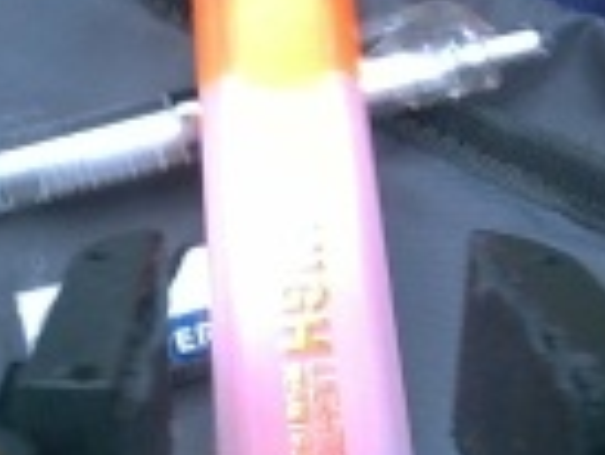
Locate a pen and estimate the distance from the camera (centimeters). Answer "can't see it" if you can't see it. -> (77, 170), 15 cm
